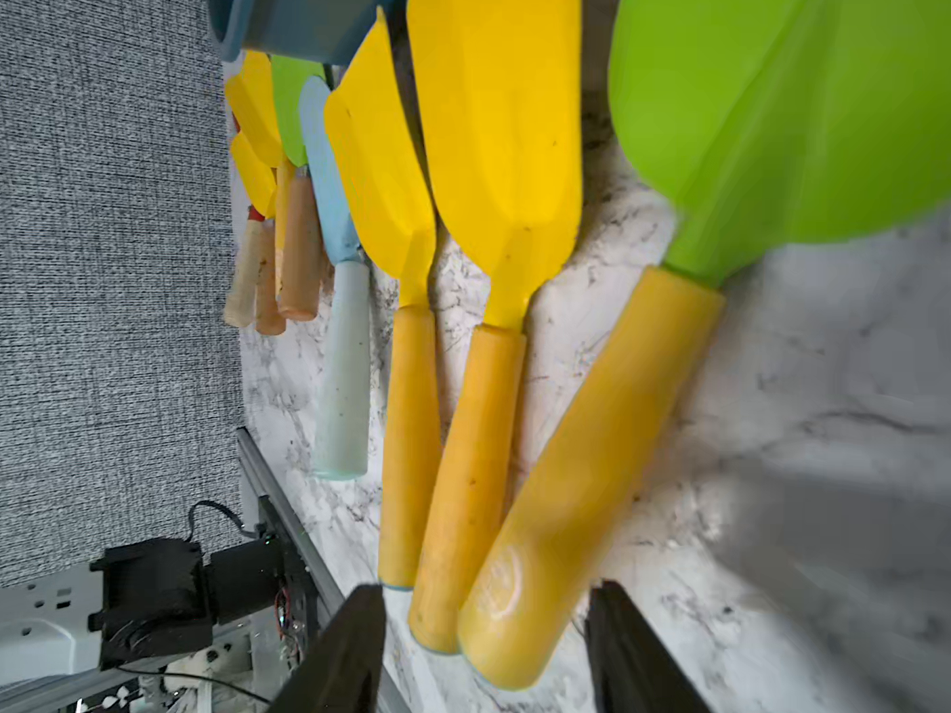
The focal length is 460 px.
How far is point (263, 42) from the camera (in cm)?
18.2
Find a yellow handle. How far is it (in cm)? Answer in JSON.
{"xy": [553, 540], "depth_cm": 9.7}
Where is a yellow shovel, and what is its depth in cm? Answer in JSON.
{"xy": [490, 15], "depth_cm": 12.9}
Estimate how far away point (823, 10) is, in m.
0.076
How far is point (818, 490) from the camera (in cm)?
8.6
